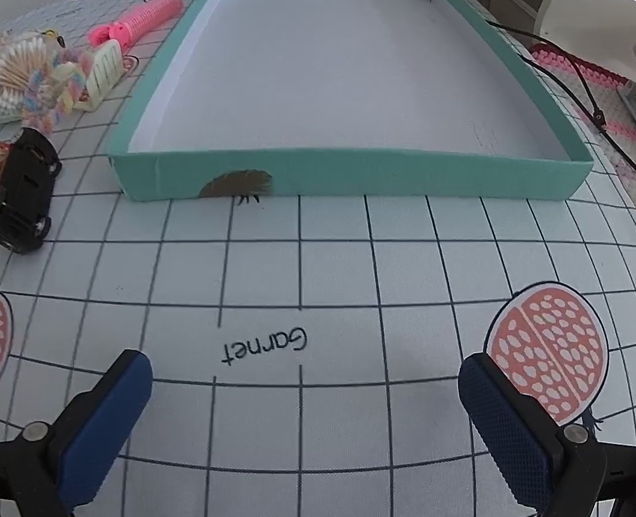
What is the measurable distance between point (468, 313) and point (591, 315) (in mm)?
67

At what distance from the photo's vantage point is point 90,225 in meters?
0.150

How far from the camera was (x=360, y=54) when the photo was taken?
23.0 cm

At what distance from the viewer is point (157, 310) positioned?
13.0 cm

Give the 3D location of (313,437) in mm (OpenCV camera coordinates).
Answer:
(-1, 58, 110)

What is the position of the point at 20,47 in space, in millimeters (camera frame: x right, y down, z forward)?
(-232, -164, 183)

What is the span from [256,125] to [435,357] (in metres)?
0.143

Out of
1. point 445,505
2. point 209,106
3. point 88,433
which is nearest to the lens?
point 88,433

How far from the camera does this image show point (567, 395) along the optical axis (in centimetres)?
11.6

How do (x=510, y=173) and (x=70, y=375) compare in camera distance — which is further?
(x=510, y=173)

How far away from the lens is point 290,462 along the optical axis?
0.105 metres

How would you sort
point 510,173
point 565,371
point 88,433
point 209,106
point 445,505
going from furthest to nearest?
point 209,106 → point 510,173 → point 565,371 → point 445,505 → point 88,433

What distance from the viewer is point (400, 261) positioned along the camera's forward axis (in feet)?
0.481

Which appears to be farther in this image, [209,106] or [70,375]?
[209,106]

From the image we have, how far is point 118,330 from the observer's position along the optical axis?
125 mm

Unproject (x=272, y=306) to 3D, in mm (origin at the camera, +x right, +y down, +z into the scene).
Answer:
(-17, 17, 134)

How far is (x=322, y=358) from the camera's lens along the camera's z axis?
0.124m

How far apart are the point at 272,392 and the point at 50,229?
0.439 ft

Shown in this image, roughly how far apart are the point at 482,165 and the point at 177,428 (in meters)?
0.157

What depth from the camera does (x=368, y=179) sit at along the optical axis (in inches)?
6.03

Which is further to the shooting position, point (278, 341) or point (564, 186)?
point (564, 186)

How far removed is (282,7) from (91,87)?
0.618ft

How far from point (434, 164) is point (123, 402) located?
0.463ft
